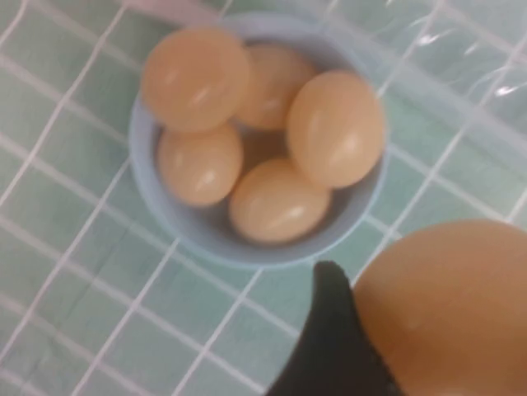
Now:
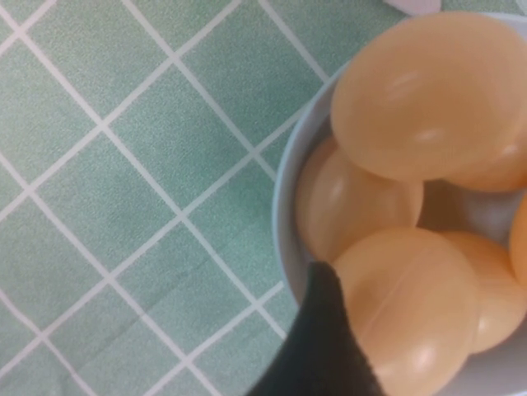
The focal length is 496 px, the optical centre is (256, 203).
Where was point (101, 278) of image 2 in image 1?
[58, 264]
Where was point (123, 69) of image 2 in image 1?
[33, 117]
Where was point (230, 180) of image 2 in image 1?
[126, 170]
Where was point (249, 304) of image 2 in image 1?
[164, 252]
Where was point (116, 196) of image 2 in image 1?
[52, 204]
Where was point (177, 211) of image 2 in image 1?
[97, 201]
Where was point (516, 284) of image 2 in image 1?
[303, 175]
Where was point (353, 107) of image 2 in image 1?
[149, 92]
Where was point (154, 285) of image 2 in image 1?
[95, 259]
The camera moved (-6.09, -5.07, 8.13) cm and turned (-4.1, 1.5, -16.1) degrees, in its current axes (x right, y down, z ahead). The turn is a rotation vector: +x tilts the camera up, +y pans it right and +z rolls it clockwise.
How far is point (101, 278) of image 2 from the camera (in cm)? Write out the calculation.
In image 1: (58, 264)
Lens distortion: small
With the camera's turn undone = (58, 264) rotated by (4.1, -1.5, 16.1) degrees = (39, 170)
Shift in y = 170 − 278 = -108 px
Pixels from centre = 170 − 203 = -33 px
Depth = (focal length × move down − pixels from centre × move ahead) ÷ shift = (496 × (-5.07) − (-33) × 8.13) ÷ (-108) = (-2514.72 − (-268.29)) ÷ (-108) = -2246.43 ÷ (-108) = 20.8 cm
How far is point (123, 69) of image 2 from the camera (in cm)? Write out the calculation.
In image 1: (33, 117)
Lens distortion: small
With the camera's turn undone = (33, 117) rotated by (4.1, -1.5, 16.1) degrees = (52, 17)
Shift in x = 52 − 123 = -71 px
Pixels from centre = 52 − 256 = -204 px
Depth = (focal length × move right − pixels from centre × move ahead) ÷ shift = (496 × (-6.09) − (-204) × 8.13) ÷ (-71) = (-3020.64 − (-1658.52)) ÷ (-71) = -1362.12 ÷ (-71) = 19.2 cm
